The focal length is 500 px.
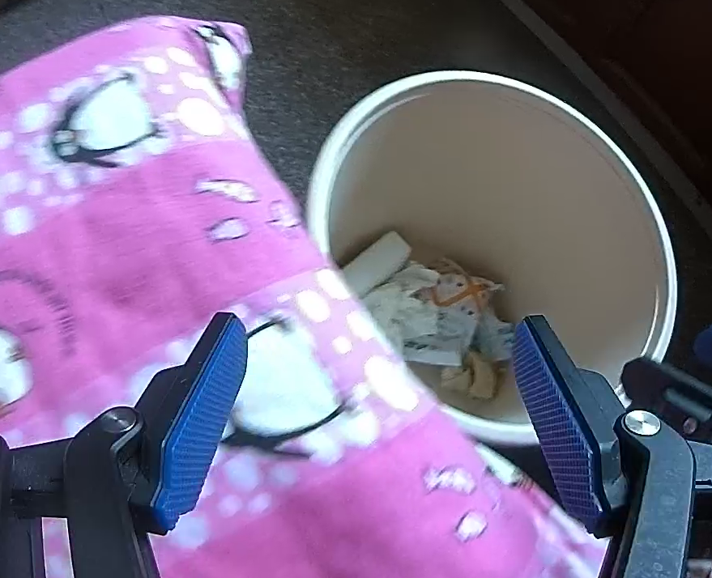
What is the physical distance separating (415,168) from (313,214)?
0.174m

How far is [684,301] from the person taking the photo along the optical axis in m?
0.821

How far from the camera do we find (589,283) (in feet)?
1.348

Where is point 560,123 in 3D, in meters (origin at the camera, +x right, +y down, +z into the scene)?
(0.164, -0.128, 0.358)

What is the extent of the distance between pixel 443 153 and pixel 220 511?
0.341m

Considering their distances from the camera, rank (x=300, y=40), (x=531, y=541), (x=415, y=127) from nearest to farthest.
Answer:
(x=531, y=541)
(x=415, y=127)
(x=300, y=40)

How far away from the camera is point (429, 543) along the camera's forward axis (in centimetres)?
15.5

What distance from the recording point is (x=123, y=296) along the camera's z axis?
0.571 feet

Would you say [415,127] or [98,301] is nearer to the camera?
[98,301]

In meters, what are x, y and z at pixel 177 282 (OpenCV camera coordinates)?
(-0.066, -0.001, 0.178)

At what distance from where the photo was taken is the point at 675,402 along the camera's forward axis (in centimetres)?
14.8

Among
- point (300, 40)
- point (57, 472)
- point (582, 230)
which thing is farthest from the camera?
point (300, 40)

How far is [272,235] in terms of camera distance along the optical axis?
0.633 ft

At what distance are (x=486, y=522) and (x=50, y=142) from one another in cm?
23.6

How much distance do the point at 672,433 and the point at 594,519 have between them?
0.020 metres

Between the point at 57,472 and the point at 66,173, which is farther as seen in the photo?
the point at 66,173

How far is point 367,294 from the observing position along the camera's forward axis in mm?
512

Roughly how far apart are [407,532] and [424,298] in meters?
0.371

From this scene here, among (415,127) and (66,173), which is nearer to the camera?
(66,173)

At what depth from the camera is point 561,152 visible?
0.377m

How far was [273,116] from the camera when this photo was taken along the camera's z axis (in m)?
0.843

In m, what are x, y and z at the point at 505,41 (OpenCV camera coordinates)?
(0.336, -0.548, 0.987)

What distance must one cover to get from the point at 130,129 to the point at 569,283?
1.285 ft
